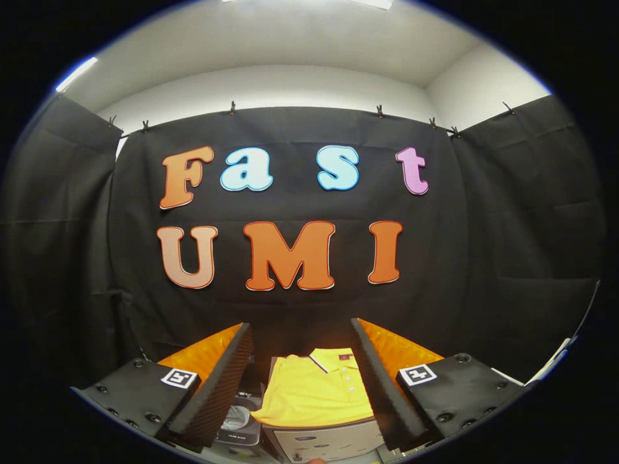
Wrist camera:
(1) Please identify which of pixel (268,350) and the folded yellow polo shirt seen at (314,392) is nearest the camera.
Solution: folded yellow polo shirt seen at (314,392)
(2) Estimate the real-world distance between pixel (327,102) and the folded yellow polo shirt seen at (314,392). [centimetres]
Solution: 162.0
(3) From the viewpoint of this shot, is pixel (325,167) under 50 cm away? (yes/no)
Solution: No.
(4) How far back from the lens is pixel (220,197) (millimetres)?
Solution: 849
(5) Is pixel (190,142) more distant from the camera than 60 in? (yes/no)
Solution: No.
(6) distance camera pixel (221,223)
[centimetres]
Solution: 83.0
